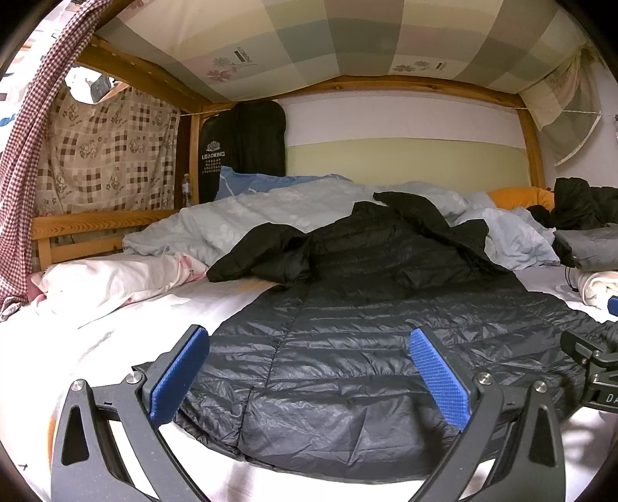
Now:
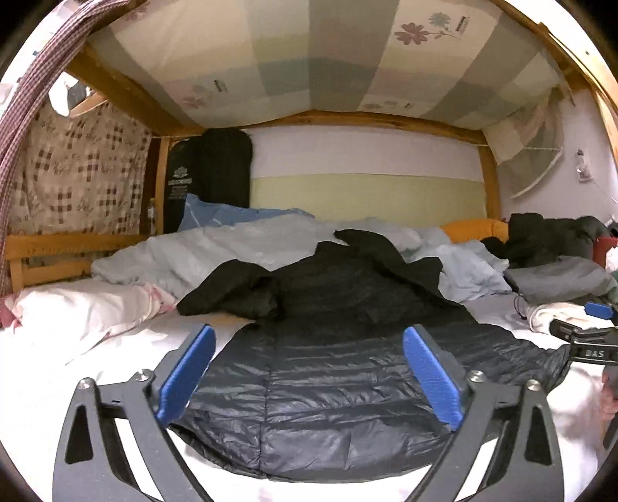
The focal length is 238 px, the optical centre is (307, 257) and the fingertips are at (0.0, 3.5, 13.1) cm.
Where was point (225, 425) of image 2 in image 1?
[210, 387]
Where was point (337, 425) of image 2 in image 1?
[349, 400]
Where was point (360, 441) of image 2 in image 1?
[377, 425]
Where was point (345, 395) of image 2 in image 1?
[370, 362]
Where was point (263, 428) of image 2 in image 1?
[252, 394]
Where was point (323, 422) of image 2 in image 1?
[333, 394]
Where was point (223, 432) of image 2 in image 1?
[204, 394]
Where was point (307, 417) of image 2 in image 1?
[315, 386]
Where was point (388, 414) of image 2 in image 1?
[421, 390]
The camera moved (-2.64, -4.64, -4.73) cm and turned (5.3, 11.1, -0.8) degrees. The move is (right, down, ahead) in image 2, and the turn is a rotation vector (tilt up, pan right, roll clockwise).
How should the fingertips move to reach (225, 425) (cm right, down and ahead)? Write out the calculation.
Same point in image 1: (210, 387)
Lens distortion: significant, but it mostly cancels in the depth
With the camera's turn undone = (210, 387) rotated by (-5.3, -11.1, 0.8) degrees = (140, 432)
Parallax in x = 140 - 225 = -85 px
Pixels from centre = 140 - 307 = -167 px
Depth = (focal length · move right - pixels from centre · move ahead) / parallax = (238 · (-2.64) - (-167) · (-4.73)) / (-85) = (-628.32 - 789.91) / (-85) = -1418.23 / (-85) = 16.7 cm
Right of the camera ≈ -7.5 cm
Down from the camera ≈ 15.2 cm
Offset = (right, down, depth) - fingertips = (-7.5, 15.2, 16.7) - (0.0, 3.5, 13.1) = (-7.5, 11.7, 3.6) cm
Between the fingers? no
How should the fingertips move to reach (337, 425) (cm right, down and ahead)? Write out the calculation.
Same point in image 1: (349, 400)
Lens distortion: significant, but it mostly cancels in the depth
With the camera's turn undone = (349, 400) rotated by (-5.3, -11.1, 0.8) degrees = (301, 430)
Parallax in x = 301 - 337 = -36 px
Pixels from centre = 301 - 307 = -6 px
Depth = (focal length · move right - pixels from centre · move ahead) / parallax = (238 · (-2.64) - (-6) · (-4.73)) / (-36) = (-628.32 - 28.38) / (-36) = -656.7 / (-36) = 18.2 cm
Right of the camera ≈ 2.8 cm
Down from the camera ≈ 15.8 cm
Offset = (right, down, depth) - fingertips = (2.8, 15.8, 18.2) - (0.0, 3.5, 13.1) = (2.8, 12.3, 5.1) cm
Between the fingers? no
